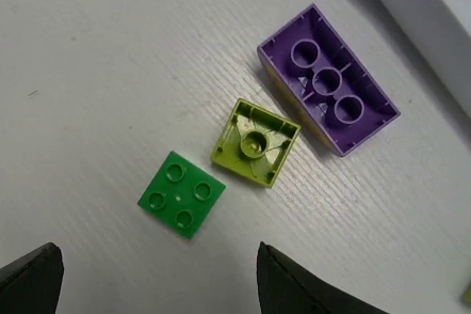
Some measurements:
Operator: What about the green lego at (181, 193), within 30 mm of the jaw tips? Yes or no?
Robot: No.
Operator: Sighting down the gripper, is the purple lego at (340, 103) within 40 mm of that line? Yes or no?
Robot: No.
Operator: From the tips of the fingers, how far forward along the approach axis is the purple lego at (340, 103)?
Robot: 80 mm.
